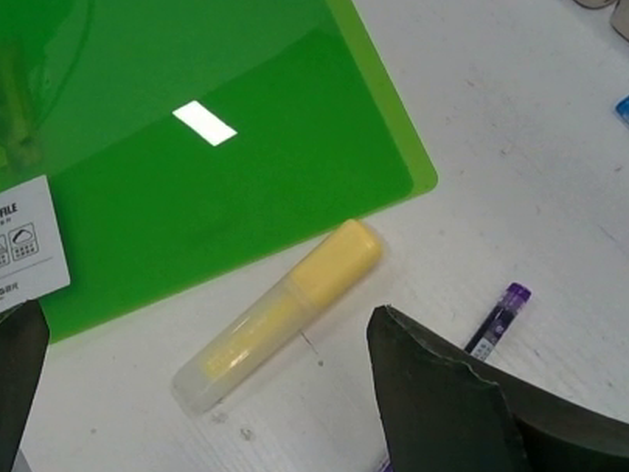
What's the actual width across the yellow highlighter at [278, 314] in centimetres?
3 centimetres
Tell me the actual length of the yellow highlighter at [278, 314]. Give it in centimetres.
12 centimetres
In terms of distance to the camera, which is greater: the purple pen at [502, 309] or the green clip file at [170, 89]?
the green clip file
Estimate how far the green clip file at [170, 89] lies from the yellow highlighter at [278, 314] in the physical scene. Give it in centimetres.
15 centimetres
